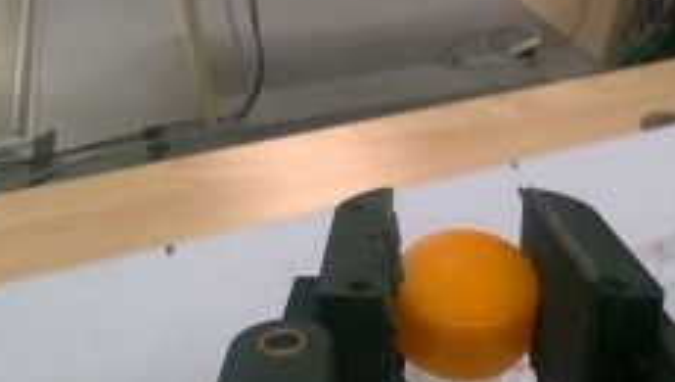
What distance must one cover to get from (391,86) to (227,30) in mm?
584

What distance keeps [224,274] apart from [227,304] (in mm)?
19

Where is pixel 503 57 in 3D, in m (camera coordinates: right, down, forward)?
(0.514, -0.410, 1.958)

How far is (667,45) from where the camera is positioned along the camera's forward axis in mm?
1460

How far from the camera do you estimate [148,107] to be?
5.807ft

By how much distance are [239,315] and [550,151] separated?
0.244 meters

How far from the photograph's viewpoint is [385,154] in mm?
423

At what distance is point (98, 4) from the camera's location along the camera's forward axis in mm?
2314

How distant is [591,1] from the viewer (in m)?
1.858

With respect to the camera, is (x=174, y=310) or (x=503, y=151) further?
(x=503, y=151)

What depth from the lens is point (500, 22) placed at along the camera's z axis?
2.159 m

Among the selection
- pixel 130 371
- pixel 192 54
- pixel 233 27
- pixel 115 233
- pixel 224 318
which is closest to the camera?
pixel 130 371

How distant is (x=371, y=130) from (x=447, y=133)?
0.173 feet

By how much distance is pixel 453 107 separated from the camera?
46.7 centimetres

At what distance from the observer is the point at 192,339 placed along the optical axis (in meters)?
0.283

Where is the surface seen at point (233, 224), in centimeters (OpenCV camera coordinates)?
(-5.9, 2.0, 37.1)

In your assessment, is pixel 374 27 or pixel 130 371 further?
pixel 374 27
